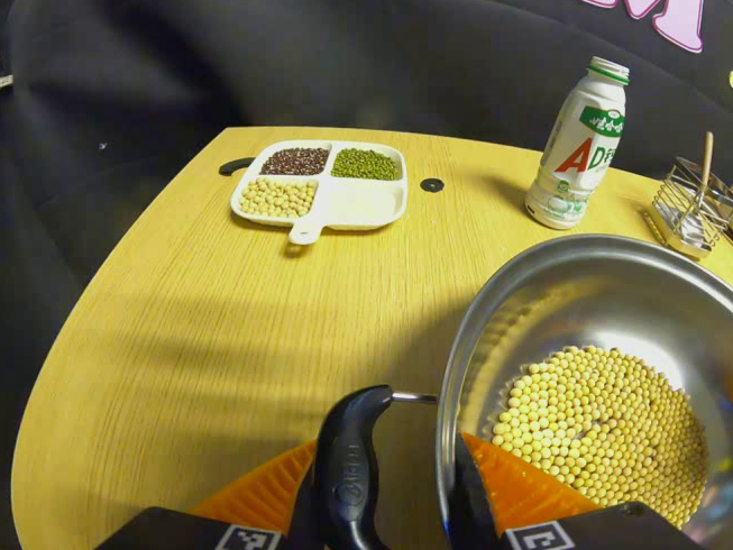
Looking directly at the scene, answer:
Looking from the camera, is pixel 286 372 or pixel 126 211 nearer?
pixel 286 372

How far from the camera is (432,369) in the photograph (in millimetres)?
213

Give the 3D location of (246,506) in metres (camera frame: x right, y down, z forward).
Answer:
(-0.037, 0.077, 0.081)

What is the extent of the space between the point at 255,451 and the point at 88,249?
624 millimetres

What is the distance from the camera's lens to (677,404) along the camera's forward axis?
176 millimetres

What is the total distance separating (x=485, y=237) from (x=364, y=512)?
0.28 metres

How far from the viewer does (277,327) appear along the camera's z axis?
9.04 inches

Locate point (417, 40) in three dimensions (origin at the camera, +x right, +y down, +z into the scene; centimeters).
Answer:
(6.9, -40.4, 43.3)

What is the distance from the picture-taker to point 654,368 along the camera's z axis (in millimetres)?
201

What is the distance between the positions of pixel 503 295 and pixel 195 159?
405mm

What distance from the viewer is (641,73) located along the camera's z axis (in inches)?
16.40

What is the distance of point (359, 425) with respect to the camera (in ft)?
0.38

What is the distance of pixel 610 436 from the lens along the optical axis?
16.7cm

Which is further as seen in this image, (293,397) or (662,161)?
(662,161)

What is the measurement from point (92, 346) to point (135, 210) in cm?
48.9

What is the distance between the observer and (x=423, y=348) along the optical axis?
225 millimetres

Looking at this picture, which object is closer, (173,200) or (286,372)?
(286,372)

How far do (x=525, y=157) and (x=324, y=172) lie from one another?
0.31m

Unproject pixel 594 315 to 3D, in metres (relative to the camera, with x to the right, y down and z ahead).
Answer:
(0.159, 0.032, 0.214)

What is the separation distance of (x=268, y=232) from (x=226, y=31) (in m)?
0.38

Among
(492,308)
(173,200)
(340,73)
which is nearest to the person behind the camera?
(492,308)

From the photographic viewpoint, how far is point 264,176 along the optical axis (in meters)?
0.33

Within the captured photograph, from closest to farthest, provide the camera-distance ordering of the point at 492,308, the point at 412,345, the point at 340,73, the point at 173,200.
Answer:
the point at 492,308, the point at 412,345, the point at 173,200, the point at 340,73
